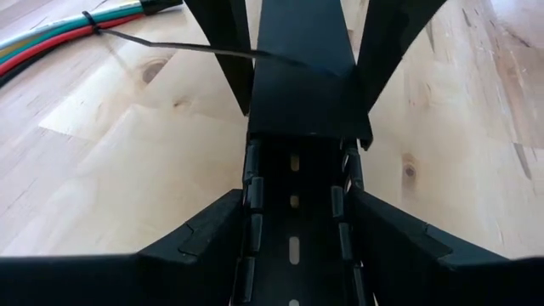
The slotted black bar at (292, 254) appears at a camera distance of 9 centimetres.
The distance from the camera to pixel (476, 67) minus the distance to pixel (344, 263) comes out to 13 centimetres.
The camera sees pixel (435, 96) at a depth of 20 centimetres.
From the lens, pixel (39, 66) is about 20 centimetres away.
Given pixel (240, 55) and pixel (254, 23), the farther one from the lens is pixel (254, 23).
distance from pixel (39, 66) to the slotted black bar at (292, 254) is roughly 23 centimetres
The camera depth at pixel (192, 169) is 15 centimetres.
In the real scene, pixel (435, 96) and pixel (192, 169) are separated by 18 centimetres, point to point.
